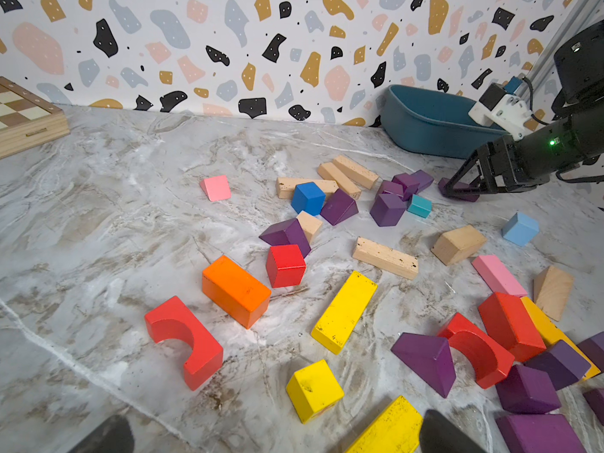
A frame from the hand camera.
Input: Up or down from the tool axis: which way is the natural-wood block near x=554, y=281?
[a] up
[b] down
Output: b
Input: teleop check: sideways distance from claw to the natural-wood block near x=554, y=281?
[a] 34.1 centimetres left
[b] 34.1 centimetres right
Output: b
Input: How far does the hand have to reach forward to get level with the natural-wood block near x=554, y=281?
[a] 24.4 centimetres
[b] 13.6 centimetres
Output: a
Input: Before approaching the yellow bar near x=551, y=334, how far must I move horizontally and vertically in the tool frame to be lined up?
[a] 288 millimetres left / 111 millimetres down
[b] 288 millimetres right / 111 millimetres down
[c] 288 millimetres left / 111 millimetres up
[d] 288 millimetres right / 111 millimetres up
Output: b
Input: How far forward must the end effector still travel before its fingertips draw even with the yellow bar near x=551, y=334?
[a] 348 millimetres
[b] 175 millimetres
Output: b
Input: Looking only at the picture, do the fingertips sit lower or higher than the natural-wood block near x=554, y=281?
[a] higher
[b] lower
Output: b
